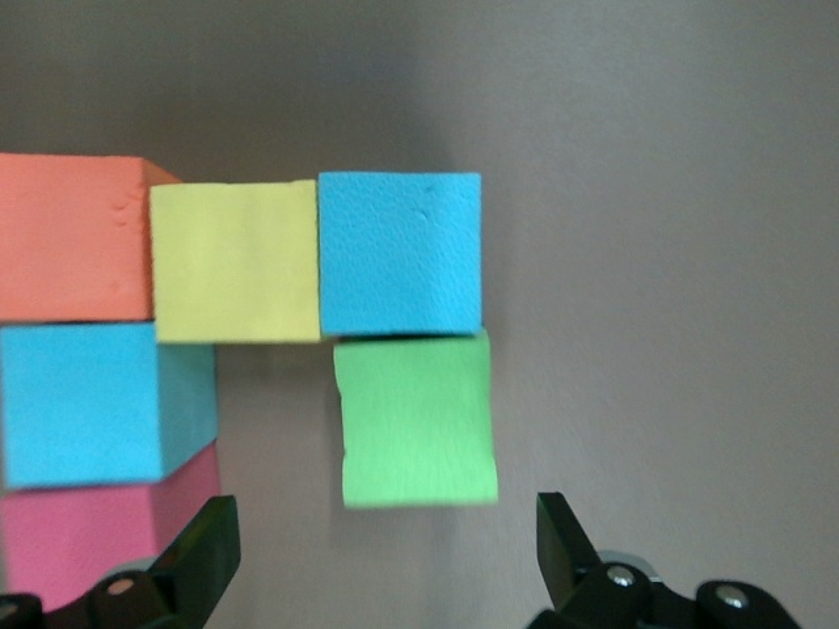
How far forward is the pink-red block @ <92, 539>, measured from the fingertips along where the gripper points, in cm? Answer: 2.3 centimeters
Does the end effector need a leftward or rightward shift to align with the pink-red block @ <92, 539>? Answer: left
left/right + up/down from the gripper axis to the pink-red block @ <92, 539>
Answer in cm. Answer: left 11.3 centimeters and down 2.7 centimeters
